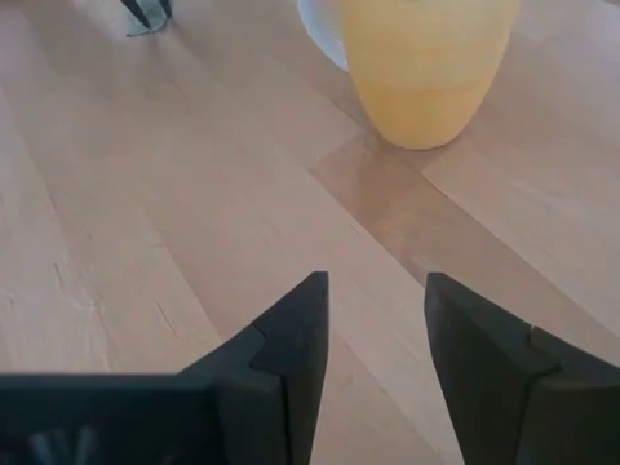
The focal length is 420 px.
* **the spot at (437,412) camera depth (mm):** 172
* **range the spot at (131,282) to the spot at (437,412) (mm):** 170
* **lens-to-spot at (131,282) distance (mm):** 235
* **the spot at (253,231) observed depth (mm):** 239
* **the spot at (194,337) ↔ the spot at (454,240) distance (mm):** 139
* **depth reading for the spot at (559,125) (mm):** 241
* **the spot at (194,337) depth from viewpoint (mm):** 211
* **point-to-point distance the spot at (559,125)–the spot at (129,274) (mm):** 263
